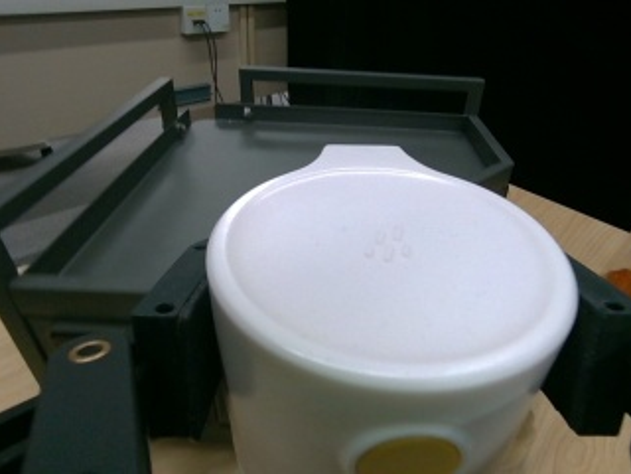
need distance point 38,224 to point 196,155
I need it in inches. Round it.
57
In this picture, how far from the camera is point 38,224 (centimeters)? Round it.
152
